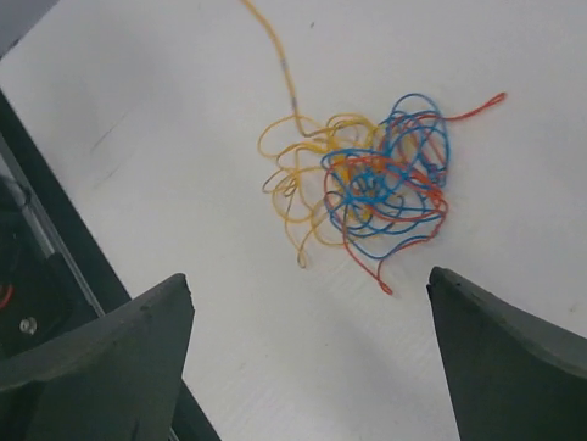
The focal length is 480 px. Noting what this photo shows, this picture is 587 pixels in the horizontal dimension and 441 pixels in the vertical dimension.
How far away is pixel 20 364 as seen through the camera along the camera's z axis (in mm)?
83

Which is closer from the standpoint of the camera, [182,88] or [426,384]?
[426,384]

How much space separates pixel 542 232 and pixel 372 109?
15.5cm

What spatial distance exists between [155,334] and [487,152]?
0.923ft

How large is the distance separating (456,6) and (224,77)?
0.204 meters

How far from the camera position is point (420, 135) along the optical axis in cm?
34.8

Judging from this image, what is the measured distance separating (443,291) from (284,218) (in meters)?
0.242

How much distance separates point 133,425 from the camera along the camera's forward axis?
102 mm

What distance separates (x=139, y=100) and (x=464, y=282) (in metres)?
0.408

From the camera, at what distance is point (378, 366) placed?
31.2 centimetres

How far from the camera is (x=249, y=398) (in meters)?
0.338

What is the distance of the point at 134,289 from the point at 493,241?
28.3cm

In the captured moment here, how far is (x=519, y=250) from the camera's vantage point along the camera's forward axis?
0.301 metres

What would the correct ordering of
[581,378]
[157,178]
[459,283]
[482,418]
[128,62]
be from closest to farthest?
[581,378], [482,418], [459,283], [157,178], [128,62]

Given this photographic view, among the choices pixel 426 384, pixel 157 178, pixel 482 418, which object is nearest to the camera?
pixel 482 418

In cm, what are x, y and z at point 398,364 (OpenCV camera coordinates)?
(6.9, 9.5, 30.8)

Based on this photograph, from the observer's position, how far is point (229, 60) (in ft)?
1.433

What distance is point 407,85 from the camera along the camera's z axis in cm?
36.5

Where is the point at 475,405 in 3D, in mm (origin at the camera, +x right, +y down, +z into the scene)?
(43, 43, 108)

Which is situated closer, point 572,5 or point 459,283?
point 459,283

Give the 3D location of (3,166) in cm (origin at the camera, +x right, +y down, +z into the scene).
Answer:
(-29.1, -5.4, 48.7)

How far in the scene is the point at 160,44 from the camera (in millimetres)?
475
